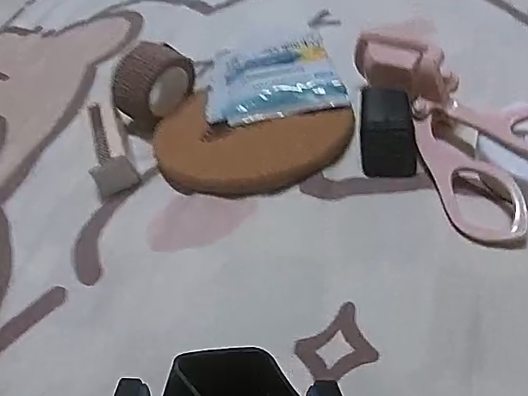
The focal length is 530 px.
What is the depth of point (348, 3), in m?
0.33
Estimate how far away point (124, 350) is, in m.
0.18
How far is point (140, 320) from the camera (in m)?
0.19
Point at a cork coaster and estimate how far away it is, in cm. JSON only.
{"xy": [269, 155], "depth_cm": 22.6}
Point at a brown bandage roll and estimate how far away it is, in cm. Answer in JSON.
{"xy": [154, 77], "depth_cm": 25.2}
